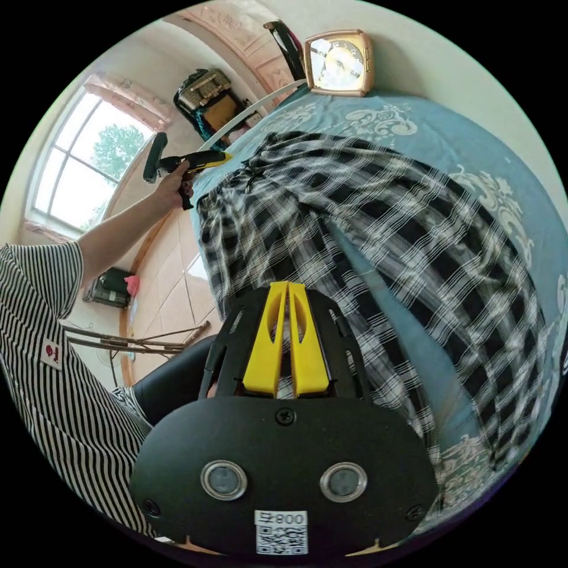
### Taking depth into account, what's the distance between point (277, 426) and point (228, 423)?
~1.5 cm

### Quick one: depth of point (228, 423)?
Roughly 4.1 cm from the viewpoint.

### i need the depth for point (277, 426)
It's about 4.1 cm away.

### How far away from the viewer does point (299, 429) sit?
Roughly 4.0 cm from the viewpoint.

